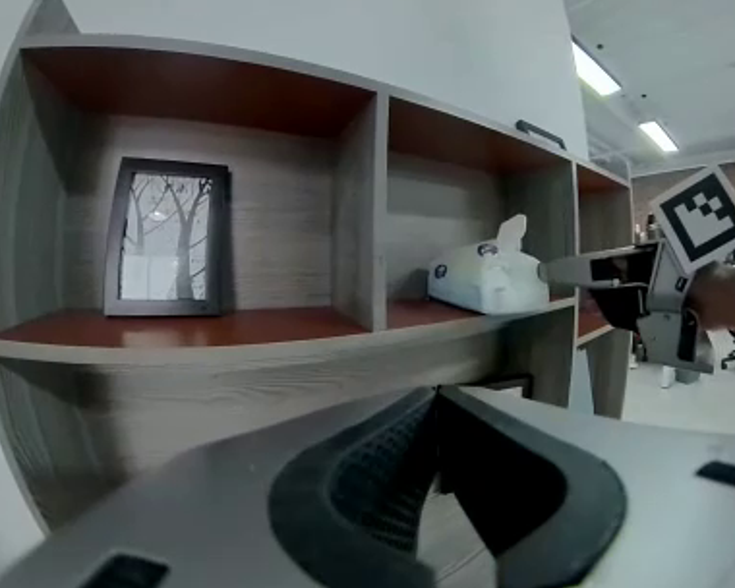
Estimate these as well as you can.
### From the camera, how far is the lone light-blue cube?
I don't see the lone light-blue cube anywhere in the frame.

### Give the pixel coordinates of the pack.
column 488, row 279

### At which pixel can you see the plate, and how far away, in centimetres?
I don't see the plate anywhere in the frame.

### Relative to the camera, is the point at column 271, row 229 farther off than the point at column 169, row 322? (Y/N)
Y.

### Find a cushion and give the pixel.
I can't find the cushion in this picture.

